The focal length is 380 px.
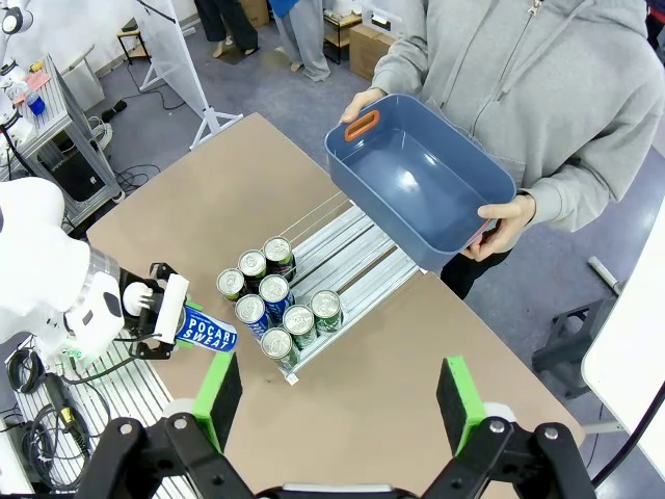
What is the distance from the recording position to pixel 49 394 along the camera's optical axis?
0.756 metres

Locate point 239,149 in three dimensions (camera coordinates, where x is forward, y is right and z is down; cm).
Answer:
(95.8, -24.9, -29.4)

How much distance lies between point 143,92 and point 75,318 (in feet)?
8.840

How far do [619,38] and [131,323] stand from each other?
2.421 feet

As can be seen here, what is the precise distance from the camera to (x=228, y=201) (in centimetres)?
88.6

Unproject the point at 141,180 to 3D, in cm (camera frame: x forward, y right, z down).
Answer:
(202.4, -114.6, -47.1)

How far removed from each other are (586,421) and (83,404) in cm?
208.1

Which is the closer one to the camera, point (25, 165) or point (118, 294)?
point (118, 294)

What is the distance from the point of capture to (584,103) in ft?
1.431

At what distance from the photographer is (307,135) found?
6.943ft

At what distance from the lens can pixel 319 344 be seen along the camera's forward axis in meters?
0.726

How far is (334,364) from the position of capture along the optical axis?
715 millimetres

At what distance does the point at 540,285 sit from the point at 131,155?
2.545 m

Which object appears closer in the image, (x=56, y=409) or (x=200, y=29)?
(x=56, y=409)

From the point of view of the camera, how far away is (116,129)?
224.4 cm

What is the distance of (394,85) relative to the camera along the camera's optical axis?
670 mm

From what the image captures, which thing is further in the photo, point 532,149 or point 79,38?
point 79,38
